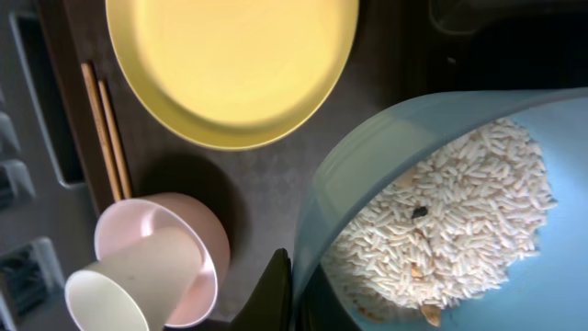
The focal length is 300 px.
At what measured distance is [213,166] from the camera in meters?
0.256

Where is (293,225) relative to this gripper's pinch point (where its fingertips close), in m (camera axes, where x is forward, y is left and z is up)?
(0.156, -0.002, -0.017)

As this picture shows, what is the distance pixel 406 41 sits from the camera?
0.189 metres

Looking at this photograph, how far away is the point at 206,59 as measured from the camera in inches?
8.99

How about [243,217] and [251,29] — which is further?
[243,217]

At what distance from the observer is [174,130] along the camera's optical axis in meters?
0.233

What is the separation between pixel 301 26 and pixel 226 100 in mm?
79

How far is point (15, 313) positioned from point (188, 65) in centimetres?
24.3

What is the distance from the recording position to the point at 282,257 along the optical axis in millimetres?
85

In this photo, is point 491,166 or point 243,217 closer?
point 491,166

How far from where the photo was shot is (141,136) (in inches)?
10.54

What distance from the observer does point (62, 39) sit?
0.846 feet

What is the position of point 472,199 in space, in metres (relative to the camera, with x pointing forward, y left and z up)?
(0.131, -0.080, -0.016)

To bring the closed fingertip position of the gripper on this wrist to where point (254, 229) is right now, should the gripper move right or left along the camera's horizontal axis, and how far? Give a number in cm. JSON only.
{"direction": "left", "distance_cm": 3.3}

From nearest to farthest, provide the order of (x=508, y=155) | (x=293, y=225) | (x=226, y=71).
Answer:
(x=508, y=155)
(x=226, y=71)
(x=293, y=225)

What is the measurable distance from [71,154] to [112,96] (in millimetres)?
70

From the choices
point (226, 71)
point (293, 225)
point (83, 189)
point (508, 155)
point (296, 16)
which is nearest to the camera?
point (508, 155)

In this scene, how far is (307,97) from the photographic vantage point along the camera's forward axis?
0.211 meters

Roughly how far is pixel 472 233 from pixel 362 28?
0.139 meters

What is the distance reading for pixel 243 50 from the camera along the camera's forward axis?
218mm

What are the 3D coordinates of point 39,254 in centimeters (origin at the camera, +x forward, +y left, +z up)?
(25.5, 21.7, -7.8)

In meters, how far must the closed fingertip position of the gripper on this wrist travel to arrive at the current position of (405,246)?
0.065

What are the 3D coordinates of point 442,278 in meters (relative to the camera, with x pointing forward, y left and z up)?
(0.137, -0.070, -0.053)

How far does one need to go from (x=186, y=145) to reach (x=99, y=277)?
116 millimetres

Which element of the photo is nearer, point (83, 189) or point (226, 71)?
point (226, 71)

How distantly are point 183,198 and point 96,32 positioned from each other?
0.521ft

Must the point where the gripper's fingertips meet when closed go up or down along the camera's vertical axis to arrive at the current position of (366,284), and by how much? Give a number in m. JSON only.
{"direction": "down", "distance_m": 0.020}
